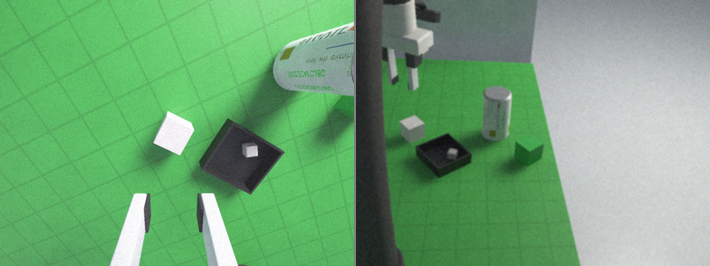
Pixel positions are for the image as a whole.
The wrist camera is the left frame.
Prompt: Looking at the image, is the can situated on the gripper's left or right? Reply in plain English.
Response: right

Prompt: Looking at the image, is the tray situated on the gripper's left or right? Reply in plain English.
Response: right

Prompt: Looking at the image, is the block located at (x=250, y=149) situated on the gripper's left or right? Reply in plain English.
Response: right

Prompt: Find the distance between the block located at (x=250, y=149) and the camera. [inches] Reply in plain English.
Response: The camera is 10.3 in from the block located at (x=250, y=149).

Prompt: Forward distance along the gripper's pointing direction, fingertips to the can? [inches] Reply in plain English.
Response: The can: 2.7 in.

